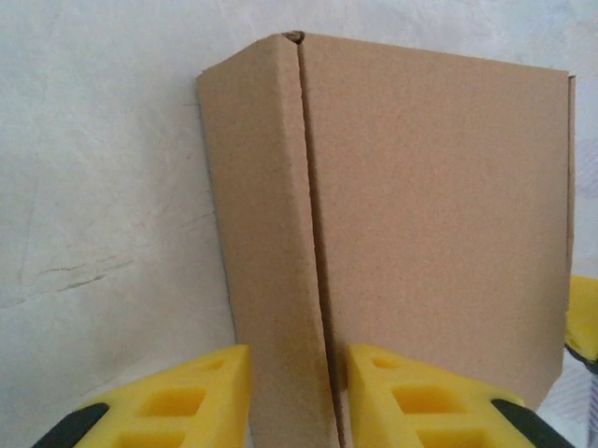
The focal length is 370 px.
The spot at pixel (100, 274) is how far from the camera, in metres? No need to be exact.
0.09 m
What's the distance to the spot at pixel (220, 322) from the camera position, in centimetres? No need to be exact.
11 cm
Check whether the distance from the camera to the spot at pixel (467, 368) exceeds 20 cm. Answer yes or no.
no
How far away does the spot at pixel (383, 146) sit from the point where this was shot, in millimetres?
94 mm
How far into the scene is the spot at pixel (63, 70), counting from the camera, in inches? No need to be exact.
3 in
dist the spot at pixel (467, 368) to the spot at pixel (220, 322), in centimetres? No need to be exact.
9 cm
